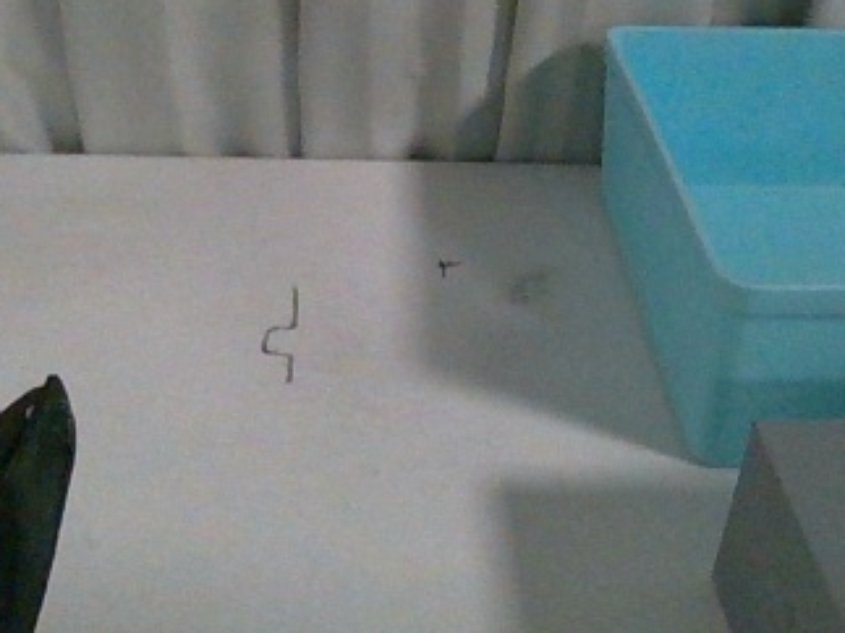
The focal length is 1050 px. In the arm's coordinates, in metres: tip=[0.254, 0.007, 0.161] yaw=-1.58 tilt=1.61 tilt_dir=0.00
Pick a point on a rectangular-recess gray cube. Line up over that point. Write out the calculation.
Rectangular-recess gray cube: pixel (796, 579)
Going straight down, the gripper lands: below the image
Offset right in the image ≈ 0.122 m
Offset up in the image ≈ 0.138 m
Image right, in the arm's axes = (cos(yaw), sin(yaw)) = (cos(-1.58), sin(-1.58)) = (-0.009, -1.000)
Image up, in the arm's axes = (-sin(yaw), cos(yaw)) = (1.000, -0.009)
Move = offset right * image right + offset up * image up = 0.122 * (-0.009, -1.000) + 0.138 * (1.000, -0.009) = (0.137, -0.123) m
Goal = tip + move = (0.254, 0.007) + (0.137, -0.123) = (0.391, -0.116) m
Distance to move = sqrt(0.137^2 + (-0.123)^2) = 0.184 m
Lined up before moving (within 0.02 m)? 0.184 >= 0.02, so no
